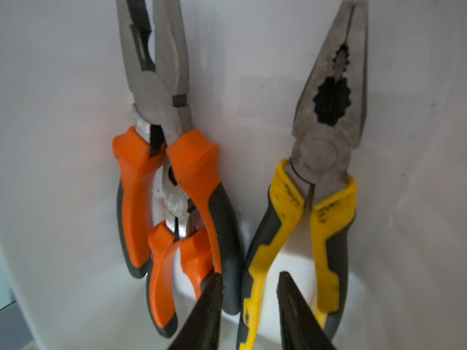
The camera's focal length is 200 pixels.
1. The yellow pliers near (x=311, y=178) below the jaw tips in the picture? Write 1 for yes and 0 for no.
0
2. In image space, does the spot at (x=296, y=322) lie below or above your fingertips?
below
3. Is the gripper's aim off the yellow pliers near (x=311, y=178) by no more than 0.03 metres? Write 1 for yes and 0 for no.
0
